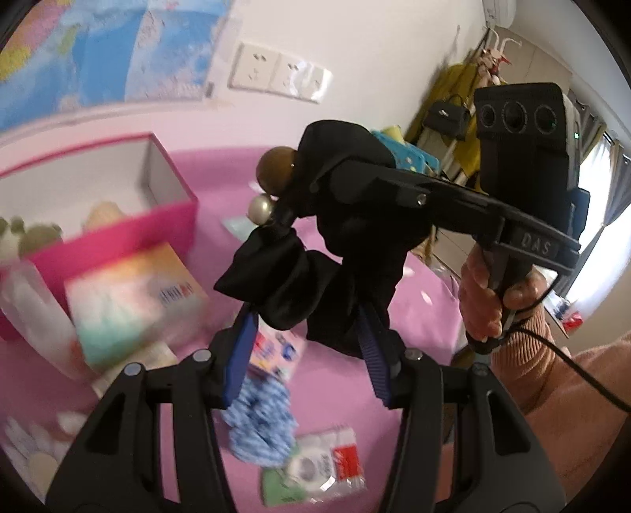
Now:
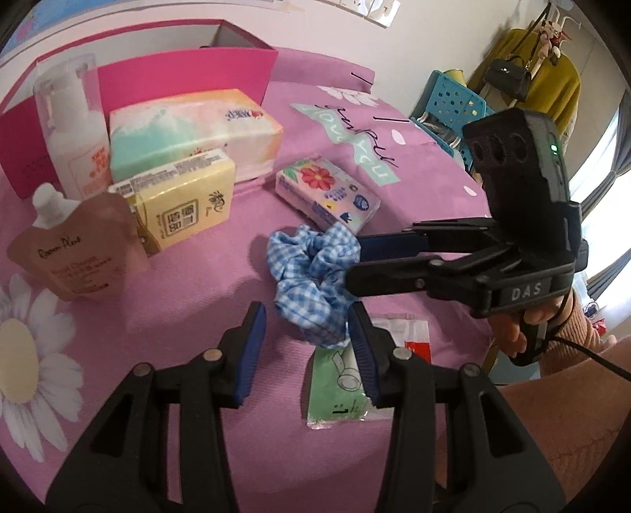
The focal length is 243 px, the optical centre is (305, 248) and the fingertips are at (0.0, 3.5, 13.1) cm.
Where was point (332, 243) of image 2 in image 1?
[266, 399]
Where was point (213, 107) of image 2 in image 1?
[147, 287]
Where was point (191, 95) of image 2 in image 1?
[127, 265]
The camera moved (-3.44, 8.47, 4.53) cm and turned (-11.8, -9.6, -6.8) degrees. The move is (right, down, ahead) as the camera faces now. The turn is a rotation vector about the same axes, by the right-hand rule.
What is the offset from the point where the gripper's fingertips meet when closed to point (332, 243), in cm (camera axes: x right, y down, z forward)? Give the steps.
In image 1: (266, 399)
Lens distortion: too large to triangulate
Depth by eye: about 14.9 cm
Right of the camera = (x - centre x) * depth / focal length = (332 - 305) * 14.9 / 243 = 1.7 cm
Down from the camera = (y - centre y) * depth / focal length = (243 - 248) * 14.9 / 243 = -0.3 cm
From the fingertips = (right, down, depth) - fingertips = (1.7, -0.3, 14.9) - (0.0, 3.5, 13.1) = (1.7, -3.8, 1.8) cm
Would closing now pinch that exact spot? no
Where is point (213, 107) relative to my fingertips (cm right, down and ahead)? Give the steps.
In image 1: (147, 287)
Lens distortion: too large to triangulate
Depth by eye: about 14.8 cm
Right of the camera: about -6.8 cm
Down from the camera: about -10.4 cm
From the fingertips = (right, down, depth) - fingertips = (-6.8, -10.4, 14.8) - (0.0, 3.5, 13.1) = (-6.8, -13.9, 1.7) cm
Would closing now pinch that exact spot? no
